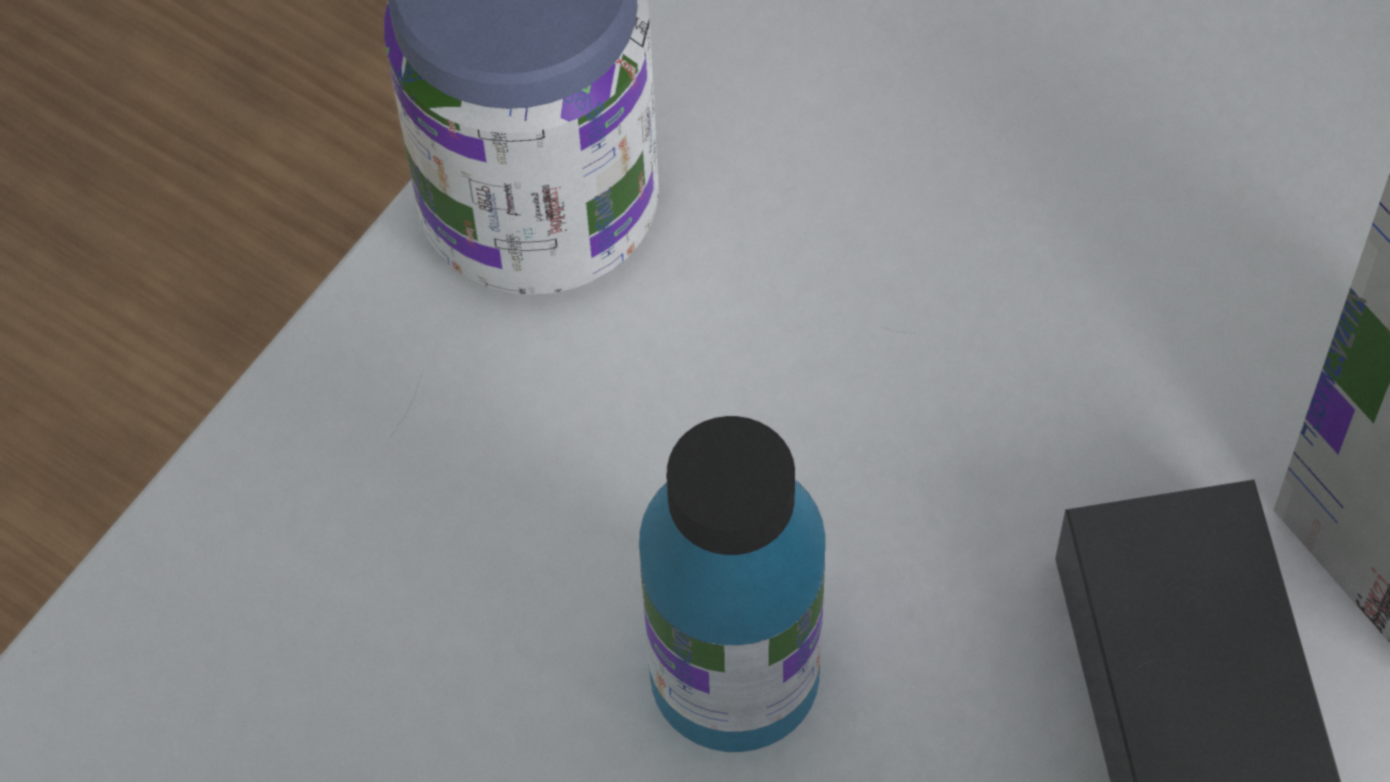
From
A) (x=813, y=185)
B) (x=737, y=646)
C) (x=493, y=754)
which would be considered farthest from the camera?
(x=813, y=185)

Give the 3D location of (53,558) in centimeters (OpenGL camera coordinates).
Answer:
(-33.9, -8.8, -157.6)

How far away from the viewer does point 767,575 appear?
705 millimetres

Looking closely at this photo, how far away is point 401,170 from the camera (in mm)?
1687

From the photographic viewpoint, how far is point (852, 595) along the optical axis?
0.806 metres

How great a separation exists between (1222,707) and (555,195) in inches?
8.71

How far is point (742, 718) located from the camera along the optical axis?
76.5cm

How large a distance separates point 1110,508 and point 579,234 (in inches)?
6.47

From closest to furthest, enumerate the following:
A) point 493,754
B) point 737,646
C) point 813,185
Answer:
point 737,646 < point 493,754 < point 813,185

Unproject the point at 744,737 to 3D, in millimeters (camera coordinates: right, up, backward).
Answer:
(13, -90, -777)

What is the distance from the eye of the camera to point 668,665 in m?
0.752

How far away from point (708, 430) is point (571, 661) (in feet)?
0.411

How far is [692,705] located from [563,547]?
0.073 metres

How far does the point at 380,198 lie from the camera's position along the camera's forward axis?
5.506ft

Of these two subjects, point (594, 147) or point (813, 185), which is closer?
point (594, 147)

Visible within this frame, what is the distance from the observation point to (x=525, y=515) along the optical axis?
0.820 meters

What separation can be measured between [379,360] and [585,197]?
0.268 ft

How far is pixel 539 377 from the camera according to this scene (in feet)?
2.756

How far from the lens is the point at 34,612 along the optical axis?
61.48 inches

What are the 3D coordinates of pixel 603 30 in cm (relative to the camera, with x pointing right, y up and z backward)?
(-2.3, 9.2, -76.3)

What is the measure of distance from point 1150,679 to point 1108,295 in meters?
0.135

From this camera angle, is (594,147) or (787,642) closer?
(787,642)
